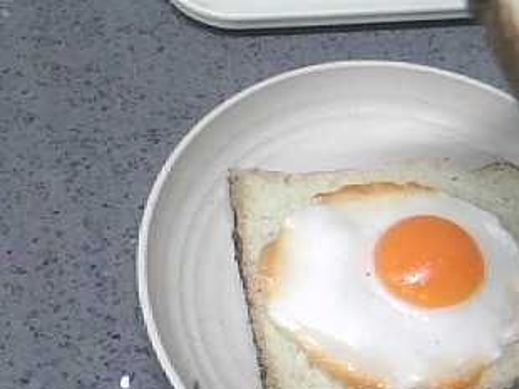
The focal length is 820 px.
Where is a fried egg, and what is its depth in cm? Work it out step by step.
Pixel: (402, 287)
Endpoints: (313, 199), (484, 370)
Apparent size = √((484 - 313)² + (370 - 199)²) = 242 px
Physical size ≈ 8.9 cm
Depth = focal length × physical size / apparent size = 820 × 8.9 / 242 = 30.2 cm
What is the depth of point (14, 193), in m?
0.32
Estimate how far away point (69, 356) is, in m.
0.29
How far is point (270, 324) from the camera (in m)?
0.29
